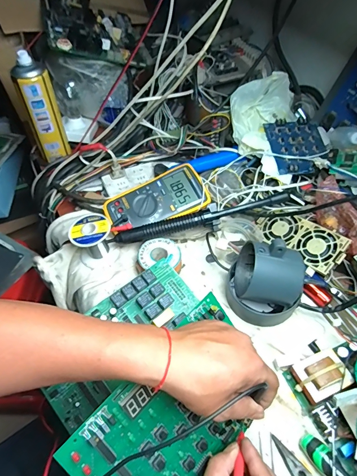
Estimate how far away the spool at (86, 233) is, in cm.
53.1
